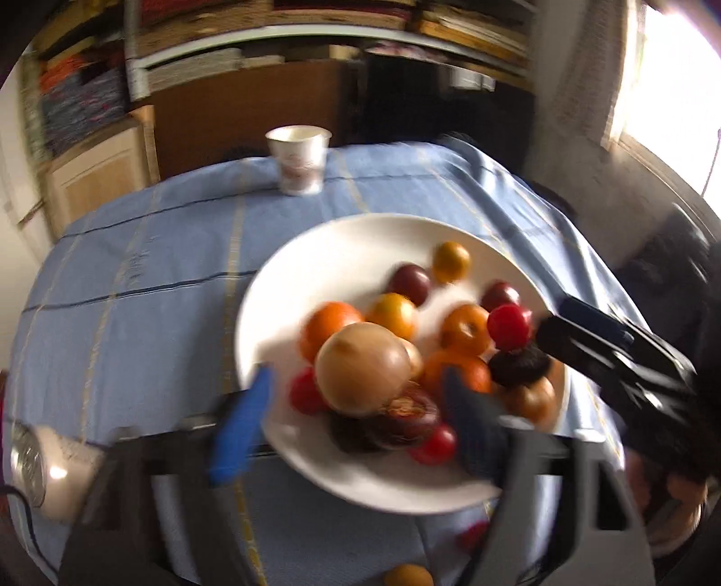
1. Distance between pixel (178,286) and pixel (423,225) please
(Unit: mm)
258mm
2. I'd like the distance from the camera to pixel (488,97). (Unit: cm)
94.5cm
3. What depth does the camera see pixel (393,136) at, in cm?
102.6cm
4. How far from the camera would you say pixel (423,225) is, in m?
0.271m
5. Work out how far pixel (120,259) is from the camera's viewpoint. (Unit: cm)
25.8cm
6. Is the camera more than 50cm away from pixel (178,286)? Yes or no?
no
